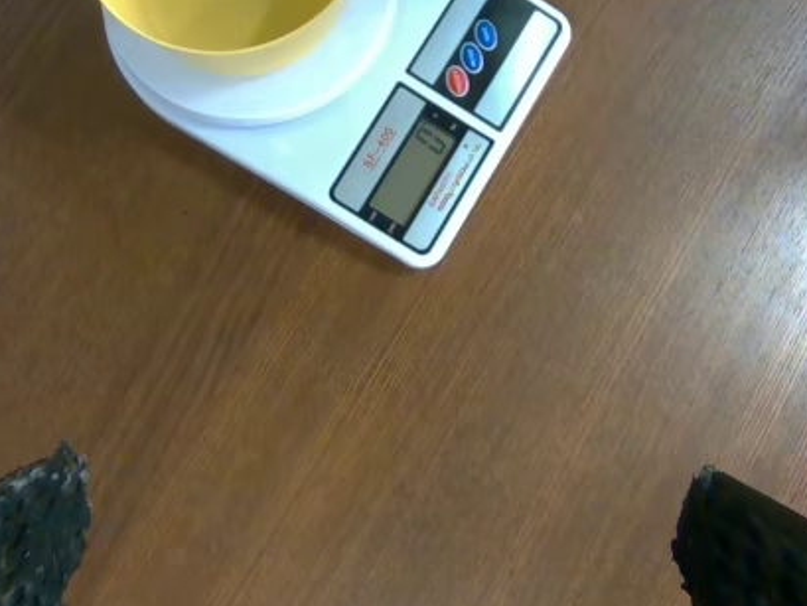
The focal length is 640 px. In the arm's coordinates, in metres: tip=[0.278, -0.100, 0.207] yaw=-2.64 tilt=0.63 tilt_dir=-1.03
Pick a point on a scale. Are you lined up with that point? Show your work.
Scale: at (377, 127)
Where the gripper would land, going straight down: (402, 421)
Error right in the picture ≈ -0.013 m
Error up in the picture ≈ 0.141 m
Picture right, in the arm's axes = (cos(yaw), sin(yaw)) = (cos(-2.64), sin(-2.64)) = (-0.877, -0.481)
Picture up, in the arm's axes = (-sin(yaw), cos(yaw)) = (0.481, -0.877)
Move = error right · picture right + error up · picture up = -0.013 · (-0.877, -0.481) + 0.141 · (0.481, -0.877) = (0.079, -0.117) m
New position = tip + move = (0.278, -0.100) + (0.079, -0.117) = (0.357, -0.217) m
Distance to move = √(0.079² + (-0.117)²) = 0.141 m
Lined up (within 0.02 m)? 0.141 ≥ 0.02, so no
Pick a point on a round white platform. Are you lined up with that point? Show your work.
Round white platform: at (227, 101)
Where the gripper would land, going straight down: (402, 421)
Error right in the picture ≈ -0.083 m
Error up in the picture ≈ 0.147 m
Picture right, in the arm's axes = (cos(yaw), sin(yaw)) = (cos(-2.64), sin(-2.64)) = (-0.877, -0.481)
Picture up, in the arm's axes = (-sin(yaw), cos(yaw)) = (0.481, -0.877)
Move = error right · picture right + error up · picture up = -0.083 · (-0.877, -0.481) + 0.147 · (0.481, -0.877) = (0.143, -0.089) m
New position = tip + move = (0.278, -0.100) + (0.143, -0.089) = (0.421, -0.189) m
Distance to move = √(0.143² + (-0.089)²) = 0.168 m
Lined up (within 0.02 m)? 0.168 ≥ 0.02, so no
